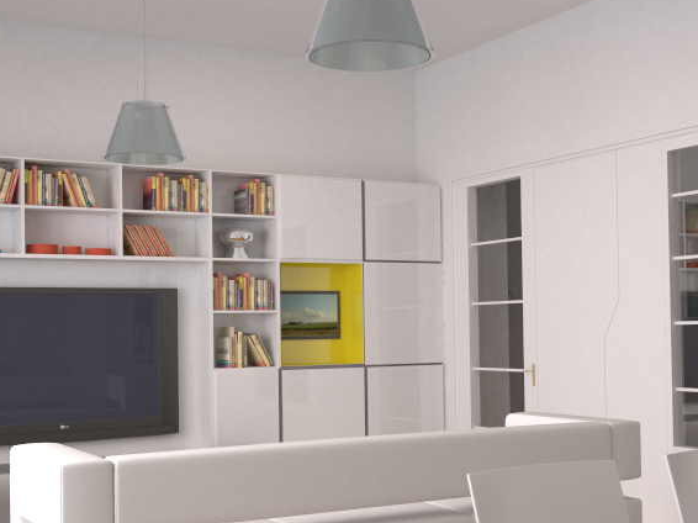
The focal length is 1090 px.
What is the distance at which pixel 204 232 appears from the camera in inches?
322

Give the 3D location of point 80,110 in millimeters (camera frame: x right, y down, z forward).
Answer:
(-1944, -1093, 8049)

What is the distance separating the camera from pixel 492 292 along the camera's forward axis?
9.04 meters

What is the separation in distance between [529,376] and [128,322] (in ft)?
9.65

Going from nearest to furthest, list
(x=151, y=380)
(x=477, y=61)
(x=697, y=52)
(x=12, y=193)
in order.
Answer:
(x=697, y=52), (x=12, y=193), (x=151, y=380), (x=477, y=61)

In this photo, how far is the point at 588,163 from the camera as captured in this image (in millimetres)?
7449

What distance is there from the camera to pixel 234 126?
28.3 ft

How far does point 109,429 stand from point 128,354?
55 centimetres

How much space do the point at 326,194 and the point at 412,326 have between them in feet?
4.23

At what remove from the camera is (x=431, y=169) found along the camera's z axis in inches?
362

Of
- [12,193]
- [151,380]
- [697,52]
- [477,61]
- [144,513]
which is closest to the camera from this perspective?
[144,513]

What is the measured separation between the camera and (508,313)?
9581 millimetres

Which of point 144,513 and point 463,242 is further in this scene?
point 463,242

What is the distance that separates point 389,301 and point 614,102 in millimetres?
2491

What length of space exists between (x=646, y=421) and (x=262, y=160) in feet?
12.0

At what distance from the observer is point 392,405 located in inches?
342

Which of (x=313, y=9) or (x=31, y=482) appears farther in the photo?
(x=313, y=9)

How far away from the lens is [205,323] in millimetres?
8106

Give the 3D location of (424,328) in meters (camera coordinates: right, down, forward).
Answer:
(0.62, 0.55, 8.88)

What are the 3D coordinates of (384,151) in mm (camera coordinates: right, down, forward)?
(298, -929, 9261)

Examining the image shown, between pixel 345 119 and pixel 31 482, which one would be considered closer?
pixel 31 482

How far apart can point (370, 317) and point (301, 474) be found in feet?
15.1

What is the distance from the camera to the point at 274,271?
329 inches
